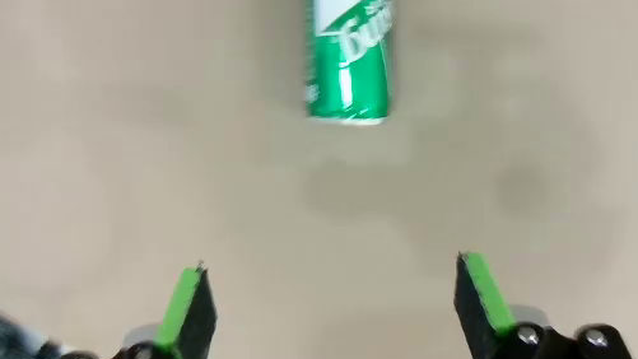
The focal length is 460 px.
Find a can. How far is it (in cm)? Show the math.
Location: (349, 5)
Edges: (306, 7), (392, 7)
Apparent size = 392 - 306 = 86 px
Physical size: about 4.9 cm
Depth = focal length * physical size / apparent size = 460 * 4.9 / 86 = 26.2 cm
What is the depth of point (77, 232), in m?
0.327
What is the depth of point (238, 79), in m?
0.302
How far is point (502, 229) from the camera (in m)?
0.307
